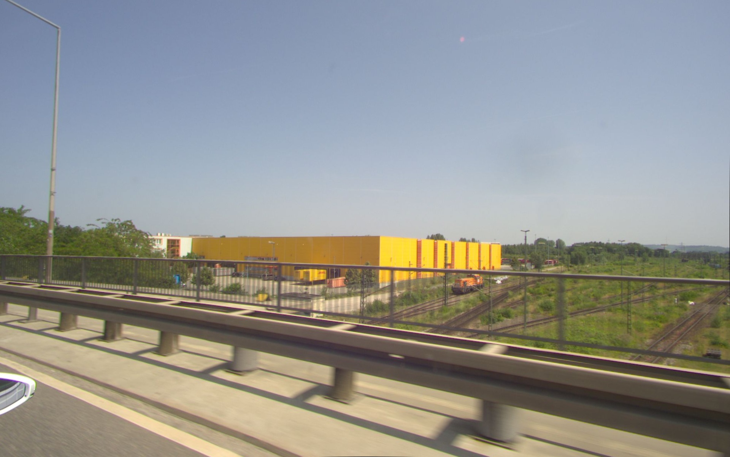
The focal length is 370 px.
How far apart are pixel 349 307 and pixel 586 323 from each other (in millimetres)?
36218

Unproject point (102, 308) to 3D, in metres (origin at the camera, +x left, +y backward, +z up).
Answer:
(3.53, -5.00, -0.93)

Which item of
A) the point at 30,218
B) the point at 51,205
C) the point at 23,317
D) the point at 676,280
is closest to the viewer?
the point at 676,280

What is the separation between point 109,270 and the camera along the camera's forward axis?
404 inches

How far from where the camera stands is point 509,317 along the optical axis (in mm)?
58409

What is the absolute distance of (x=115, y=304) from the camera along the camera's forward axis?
186 inches

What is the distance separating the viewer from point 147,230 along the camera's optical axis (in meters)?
50.4

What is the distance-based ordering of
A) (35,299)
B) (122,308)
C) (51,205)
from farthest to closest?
(51,205)
(35,299)
(122,308)

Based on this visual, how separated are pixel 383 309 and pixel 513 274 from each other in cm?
5802

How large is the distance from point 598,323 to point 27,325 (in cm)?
6123

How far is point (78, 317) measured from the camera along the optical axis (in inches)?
241

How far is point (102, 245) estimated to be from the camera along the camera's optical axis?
41.7 meters

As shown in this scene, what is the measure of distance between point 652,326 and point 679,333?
114 inches

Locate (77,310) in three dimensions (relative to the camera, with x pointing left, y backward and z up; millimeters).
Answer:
(4055, -5255, -1014)

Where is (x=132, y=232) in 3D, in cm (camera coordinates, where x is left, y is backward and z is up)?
(3010, -4815, 41)

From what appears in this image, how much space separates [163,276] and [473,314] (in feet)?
192

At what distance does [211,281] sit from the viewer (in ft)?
27.3

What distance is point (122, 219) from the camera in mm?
48771

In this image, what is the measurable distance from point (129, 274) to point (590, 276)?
1044 centimetres

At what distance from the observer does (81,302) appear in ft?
17.4

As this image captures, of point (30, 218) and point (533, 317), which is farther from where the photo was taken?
point (533, 317)

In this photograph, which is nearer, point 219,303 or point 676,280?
point 676,280

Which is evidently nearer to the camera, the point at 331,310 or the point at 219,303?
the point at 219,303
